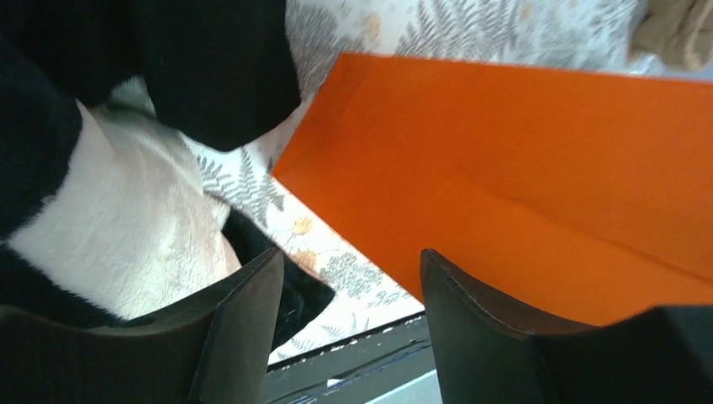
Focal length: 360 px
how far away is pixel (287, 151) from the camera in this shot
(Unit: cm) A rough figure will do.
Somewhere near 28cm.

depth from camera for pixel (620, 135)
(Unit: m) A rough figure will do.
It's 0.13m away.

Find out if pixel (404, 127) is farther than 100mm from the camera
yes

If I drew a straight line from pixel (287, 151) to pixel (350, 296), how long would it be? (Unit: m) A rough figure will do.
Estimated: 0.18m.

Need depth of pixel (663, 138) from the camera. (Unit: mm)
126mm or so.

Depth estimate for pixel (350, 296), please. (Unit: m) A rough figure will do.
It's about 0.39m away.

